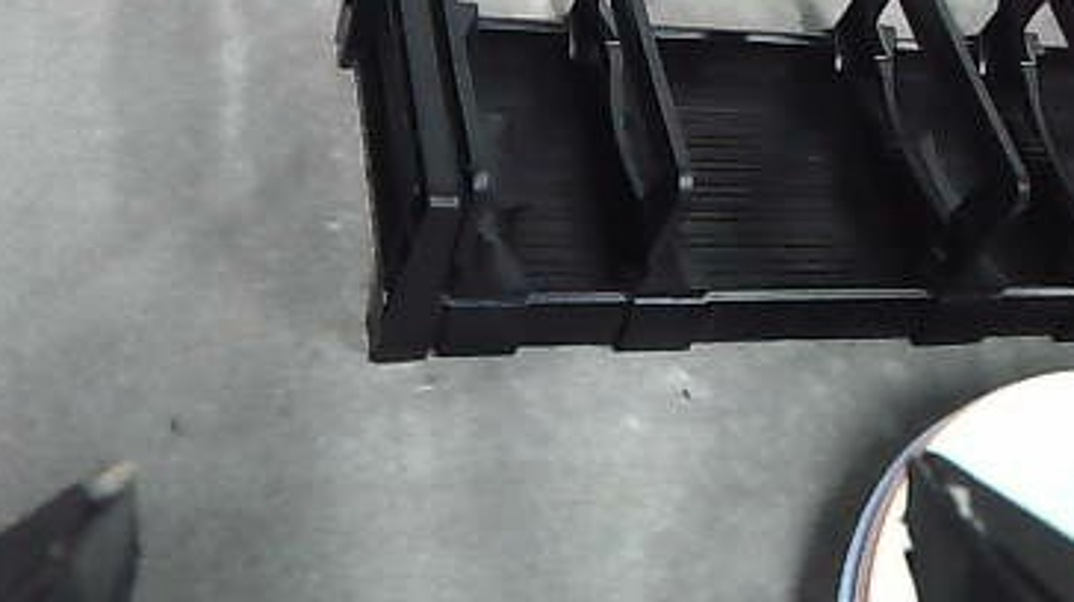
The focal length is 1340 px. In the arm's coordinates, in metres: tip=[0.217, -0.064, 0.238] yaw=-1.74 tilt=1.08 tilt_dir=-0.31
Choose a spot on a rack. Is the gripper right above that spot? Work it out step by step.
Rack: at (417, 119)
Where the gripper would land: below the picture
Offset right in the picture ≈ 0.004 m
Offset up in the picture ≈ 0.165 m
Picture right, in the arm's axes = (cos(yaw), sin(yaw)) = (cos(-1.74), sin(-1.74)) = (-0.168, -0.986)
Picture up, in the arm's axes = (-sin(yaw), cos(yaw)) = (0.986, -0.168)
Move = offset right × picture right + offset up × picture up = 0.004 × (-0.168, -0.986) + 0.165 × (0.986, -0.168) = (0.162, -0.032) m
Target = tip + move = (0.217, -0.064) + (0.162, -0.032) = (0.379, -0.096) m
Length of the move = √(0.162² + (-0.032)²) = 0.165 m
Lined up (within 0.02 m)? 0.165 ≥ 0.02, so no
